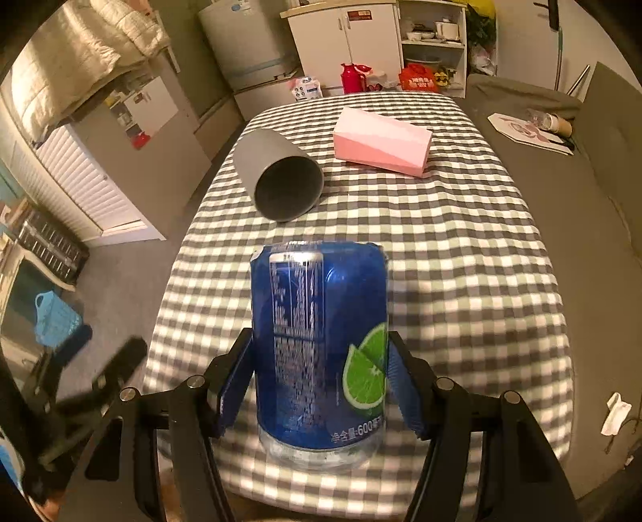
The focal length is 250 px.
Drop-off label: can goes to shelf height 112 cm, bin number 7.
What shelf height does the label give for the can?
The label gives a shelf height of 112 cm.
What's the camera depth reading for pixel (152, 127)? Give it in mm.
884 mm
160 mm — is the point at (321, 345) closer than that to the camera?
Yep
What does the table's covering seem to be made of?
Woven fabric
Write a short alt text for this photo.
A gripper reaches around a blue drink can on a table in a home.
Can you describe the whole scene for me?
A black gripper is around a blue can with a lime picture on it, above a table with a checked cloth. A grey cup lying on its side and a pink object are also on the table. Around it are a grey sofa, white cabinets and some household items.
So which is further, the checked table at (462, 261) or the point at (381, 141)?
The point at (381, 141)
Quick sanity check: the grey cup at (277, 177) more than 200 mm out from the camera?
Yep
